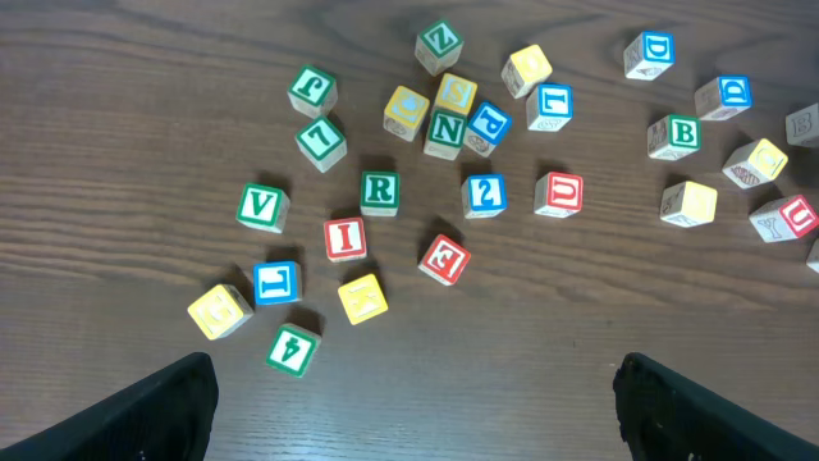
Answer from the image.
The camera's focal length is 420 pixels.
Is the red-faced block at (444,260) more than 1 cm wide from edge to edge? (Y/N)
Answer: Y.
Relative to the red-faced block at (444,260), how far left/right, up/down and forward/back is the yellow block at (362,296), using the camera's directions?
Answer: 6.3 cm to the left, then 2.6 cm down, then 1.1 cm back.
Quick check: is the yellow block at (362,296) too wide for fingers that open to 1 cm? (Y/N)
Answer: Y.
